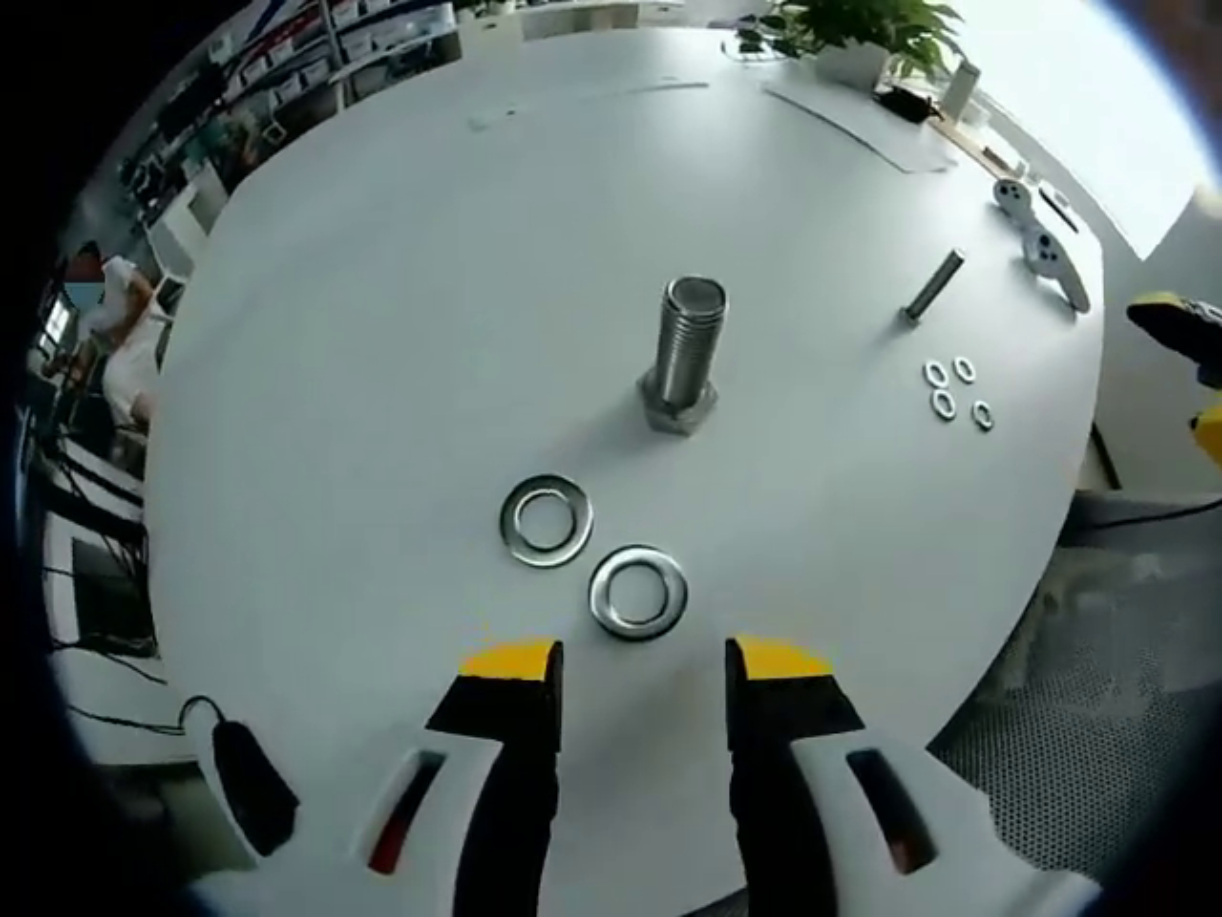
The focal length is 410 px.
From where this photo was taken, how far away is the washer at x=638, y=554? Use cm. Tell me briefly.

Its depth is about 15.2 cm.

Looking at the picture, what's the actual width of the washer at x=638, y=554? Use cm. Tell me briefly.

Somewhere near 3.7 cm.

